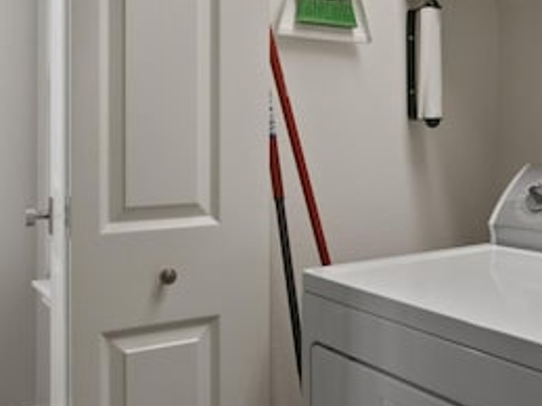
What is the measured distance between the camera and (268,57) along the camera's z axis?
5.71 ft

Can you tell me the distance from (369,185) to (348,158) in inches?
4.1

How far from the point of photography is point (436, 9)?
6.47 feet

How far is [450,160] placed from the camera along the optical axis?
2165mm

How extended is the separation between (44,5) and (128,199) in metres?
1.79

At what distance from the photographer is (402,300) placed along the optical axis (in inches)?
50.1

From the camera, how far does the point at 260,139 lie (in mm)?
1720

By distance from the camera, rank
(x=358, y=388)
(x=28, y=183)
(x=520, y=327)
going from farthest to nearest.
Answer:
(x=28, y=183) → (x=358, y=388) → (x=520, y=327)

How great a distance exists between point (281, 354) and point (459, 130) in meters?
0.85

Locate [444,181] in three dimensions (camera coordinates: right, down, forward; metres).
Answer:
(0.53, -0.07, 2.16)

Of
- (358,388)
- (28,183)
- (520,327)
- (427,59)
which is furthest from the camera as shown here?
(28,183)

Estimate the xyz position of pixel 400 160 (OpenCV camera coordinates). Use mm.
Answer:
(376, -124, 2073)

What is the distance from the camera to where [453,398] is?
3.80ft

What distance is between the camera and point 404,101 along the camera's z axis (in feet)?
6.76

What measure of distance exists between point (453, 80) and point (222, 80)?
82cm

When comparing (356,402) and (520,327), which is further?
(356,402)

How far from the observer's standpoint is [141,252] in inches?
64.8

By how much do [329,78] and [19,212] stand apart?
1743mm

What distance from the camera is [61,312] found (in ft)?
5.75

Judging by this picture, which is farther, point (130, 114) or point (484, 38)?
point (484, 38)

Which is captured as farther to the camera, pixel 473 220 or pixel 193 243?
pixel 473 220

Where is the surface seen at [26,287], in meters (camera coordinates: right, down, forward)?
(-0.98, 0.34, 3.23)

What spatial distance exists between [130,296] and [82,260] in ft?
0.42
